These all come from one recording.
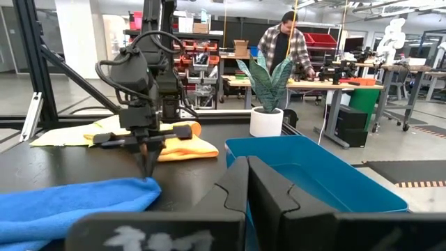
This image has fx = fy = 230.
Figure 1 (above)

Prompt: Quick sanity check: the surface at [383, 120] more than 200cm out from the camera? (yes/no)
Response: yes

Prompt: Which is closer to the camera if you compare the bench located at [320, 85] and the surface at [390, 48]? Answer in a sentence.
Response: The bench located at [320, 85] and the surface at [390, 48] differ in depth, and the closer of them is the bench located at [320, 85].

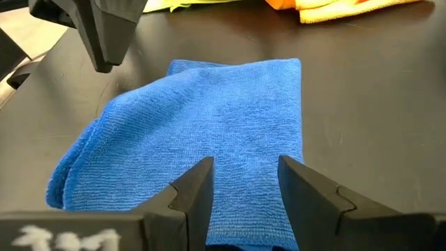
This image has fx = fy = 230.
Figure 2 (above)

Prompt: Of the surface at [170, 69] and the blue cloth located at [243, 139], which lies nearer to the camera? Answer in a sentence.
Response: From the camera's viewpoint, the closer of the surface at [170, 69] and the blue cloth located at [243, 139] is the blue cloth located at [243, 139].

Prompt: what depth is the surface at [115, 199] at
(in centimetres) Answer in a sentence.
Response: Relative to the camera, the surface at [115, 199] sits at a depth of 14cm.

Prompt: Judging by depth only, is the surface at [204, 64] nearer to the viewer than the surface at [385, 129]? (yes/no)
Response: no

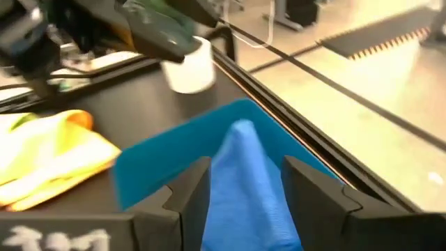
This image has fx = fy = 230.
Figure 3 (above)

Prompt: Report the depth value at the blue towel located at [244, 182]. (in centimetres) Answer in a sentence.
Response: The depth of the blue towel located at [244, 182] is 26cm.

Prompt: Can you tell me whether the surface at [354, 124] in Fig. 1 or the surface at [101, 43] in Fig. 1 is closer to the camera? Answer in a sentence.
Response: Out of the surface at [354, 124] in Fig. 1 and the surface at [101, 43] in Fig. 1, closest to the camera is the surface at [354, 124] in Fig. 1.

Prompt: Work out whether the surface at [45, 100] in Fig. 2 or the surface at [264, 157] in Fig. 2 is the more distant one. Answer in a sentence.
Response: Of the surface at [45, 100] in Fig. 2 and the surface at [264, 157] in Fig. 2, the more remote from the camera is the surface at [45, 100] in Fig. 2.

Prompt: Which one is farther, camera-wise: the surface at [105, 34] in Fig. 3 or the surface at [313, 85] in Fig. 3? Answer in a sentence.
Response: Of the surface at [105, 34] in Fig. 3 and the surface at [313, 85] in Fig. 3, the more distant from the viewpoint is the surface at [313, 85] in Fig. 3.

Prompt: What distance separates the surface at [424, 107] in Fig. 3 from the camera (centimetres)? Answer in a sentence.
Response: The surface at [424, 107] in Fig. 3 sits 152cm from the camera.

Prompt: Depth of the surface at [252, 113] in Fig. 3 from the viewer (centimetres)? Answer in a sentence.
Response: The range from the camera to the surface at [252, 113] in Fig. 3 is 30cm.

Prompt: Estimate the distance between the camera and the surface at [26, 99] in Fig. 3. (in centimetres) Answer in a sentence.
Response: Seen from the camera, the surface at [26, 99] in Fig. 3 lies at a depth of 48cm.

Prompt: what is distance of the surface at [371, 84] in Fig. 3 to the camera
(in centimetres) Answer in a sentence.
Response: The surface at [371, 84] in Fig. 3 sits 173cm from the camera.

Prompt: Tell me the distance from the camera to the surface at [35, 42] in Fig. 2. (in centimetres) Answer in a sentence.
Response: The scene depth at the surface at [35, 42] in Fig. 2 is 230cm.

